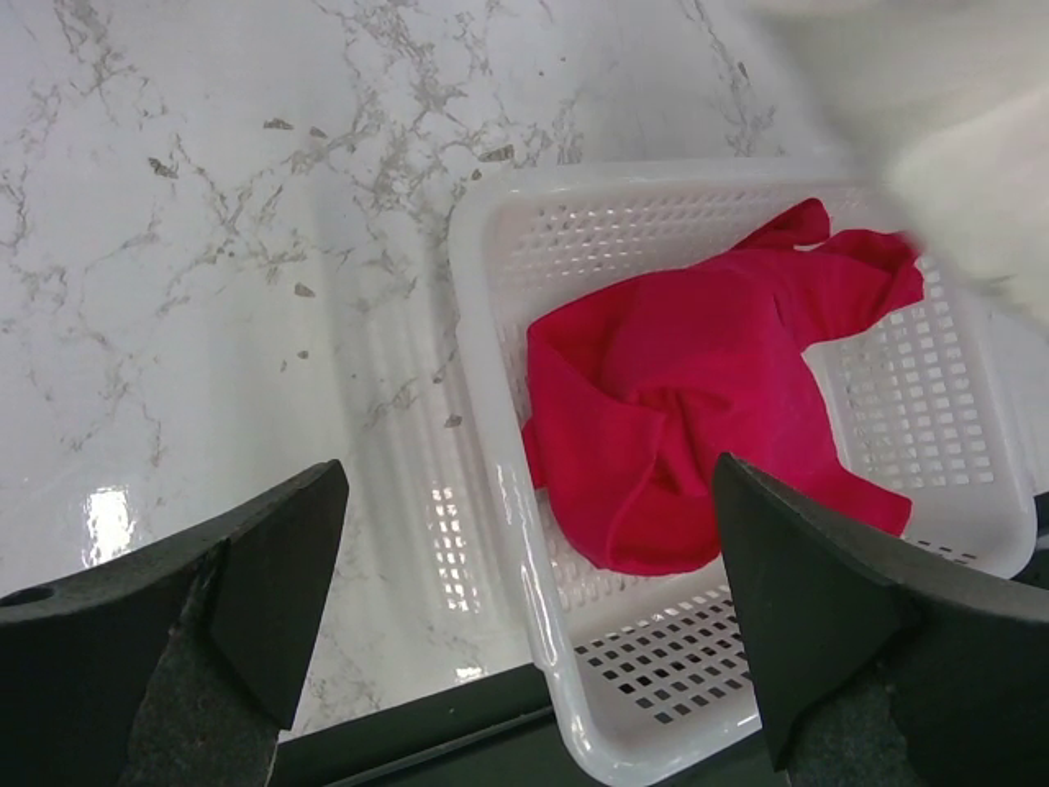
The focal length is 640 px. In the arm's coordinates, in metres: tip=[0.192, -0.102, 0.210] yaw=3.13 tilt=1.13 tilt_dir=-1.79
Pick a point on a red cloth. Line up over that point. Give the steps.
Red cloth: pixel (667, 369)
Where the gripper would land: (368, 505)
Error right in the picture ≈ 0.119 m
Error up in the picture ≈ 0.062 m
Picture right, in the arm's axes = (cos(yaw), sin(yaw)) = (cos(3.13), sin(3.13)) = (-1.000, 0.012)
Picture up, in the arm's axes = (-sin(yaw), cos(yaw)) = (-0.012, -1.000)
Move = error right * picture right + error up * picture up = 0.119 * (-1.000, 0.012) + 0.062 * (-0.012, -1.000) = (-0.120, -0.061) m
Goal = tip + move = (0.192, -0.102) + (-0.120, -0.061) = (0.072, -0.163) m
Distance to move = sqrt((-0.120)^2 + (-0.061)^2) = 0.135 m
Lined up before moving (within 0.02 m)? 0.135 >= 0.02, so no
